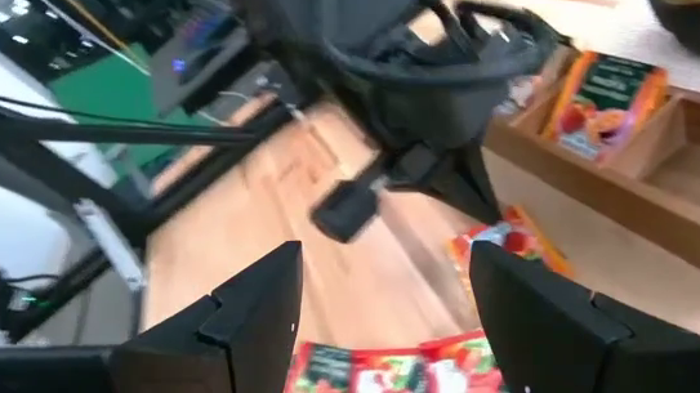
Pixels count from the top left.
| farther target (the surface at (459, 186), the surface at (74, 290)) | the surface at (74, 290) |
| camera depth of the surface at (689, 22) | 28 cm |
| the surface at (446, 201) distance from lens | 28 cm |
